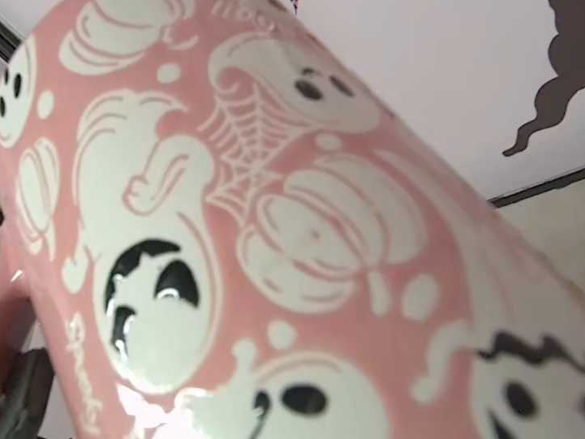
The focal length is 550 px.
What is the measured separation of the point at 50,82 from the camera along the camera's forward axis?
9.9 centimetres

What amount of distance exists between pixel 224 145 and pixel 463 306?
37mm

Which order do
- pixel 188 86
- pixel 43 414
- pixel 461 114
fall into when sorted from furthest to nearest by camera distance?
pixel 461 114 > pixel 43 414 > pixel 188 86

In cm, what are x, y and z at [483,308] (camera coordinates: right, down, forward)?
(2.1, 0.9, 7.0)

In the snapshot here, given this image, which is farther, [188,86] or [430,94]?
[430,94]

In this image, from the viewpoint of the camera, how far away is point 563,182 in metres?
0.584

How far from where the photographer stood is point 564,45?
1.710ft

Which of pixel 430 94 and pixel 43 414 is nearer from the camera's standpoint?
pixel 43 414

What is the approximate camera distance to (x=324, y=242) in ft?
0.236

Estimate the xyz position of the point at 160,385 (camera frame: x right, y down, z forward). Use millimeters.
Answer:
(-18, 21, 73)

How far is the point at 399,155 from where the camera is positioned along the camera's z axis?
0.274ft

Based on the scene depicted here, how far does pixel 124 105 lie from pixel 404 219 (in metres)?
0.049

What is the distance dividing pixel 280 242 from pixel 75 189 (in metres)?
0.040

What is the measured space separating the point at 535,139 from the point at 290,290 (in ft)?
1.877

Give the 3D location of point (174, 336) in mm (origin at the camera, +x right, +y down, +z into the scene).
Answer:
(-17, 15, 73)

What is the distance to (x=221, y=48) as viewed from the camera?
0.308 ft

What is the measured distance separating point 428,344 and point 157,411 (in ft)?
0.117

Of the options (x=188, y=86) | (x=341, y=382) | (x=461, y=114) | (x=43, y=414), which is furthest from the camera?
(x=461, y=114)

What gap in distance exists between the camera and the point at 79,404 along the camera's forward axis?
86 millimetres

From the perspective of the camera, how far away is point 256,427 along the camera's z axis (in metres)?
0.066

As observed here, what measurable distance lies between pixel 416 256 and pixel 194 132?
3.6cm

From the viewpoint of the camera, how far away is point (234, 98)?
86 mm

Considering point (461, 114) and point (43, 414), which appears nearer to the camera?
point (43, 414)
